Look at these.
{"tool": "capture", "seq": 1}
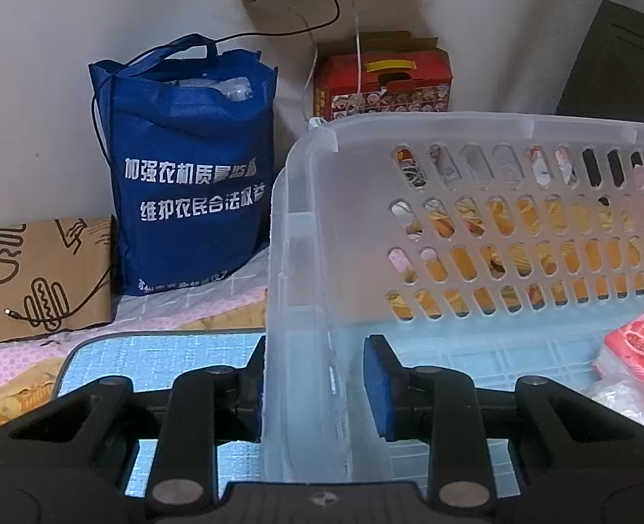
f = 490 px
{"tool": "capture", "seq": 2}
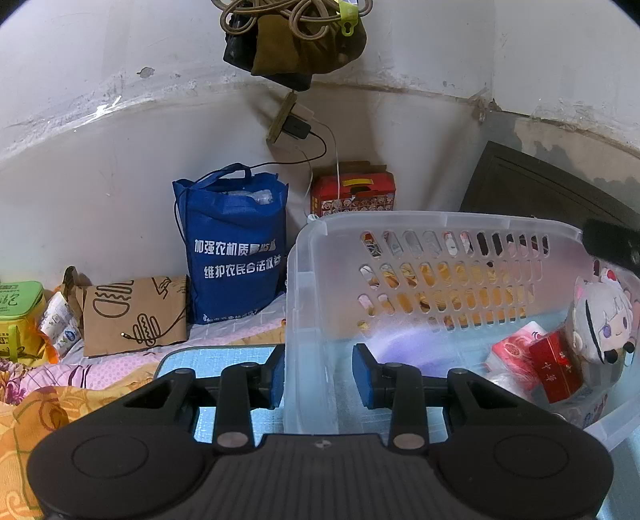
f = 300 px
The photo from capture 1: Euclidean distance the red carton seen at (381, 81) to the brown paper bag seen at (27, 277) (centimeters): 69.0
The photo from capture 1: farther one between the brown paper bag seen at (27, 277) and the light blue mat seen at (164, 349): brown paper bag
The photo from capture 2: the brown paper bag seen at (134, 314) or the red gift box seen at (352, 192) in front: brown paper bag
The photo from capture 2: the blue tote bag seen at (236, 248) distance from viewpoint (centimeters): 64.7
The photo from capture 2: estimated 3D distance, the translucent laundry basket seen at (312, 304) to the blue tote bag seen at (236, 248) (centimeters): 54.8
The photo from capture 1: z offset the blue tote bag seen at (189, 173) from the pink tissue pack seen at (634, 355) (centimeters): 43.5
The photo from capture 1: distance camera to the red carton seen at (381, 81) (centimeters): 81.3
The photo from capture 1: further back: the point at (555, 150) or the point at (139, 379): point at (139, 379)
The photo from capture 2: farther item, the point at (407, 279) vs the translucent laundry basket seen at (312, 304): point at (407, 279)
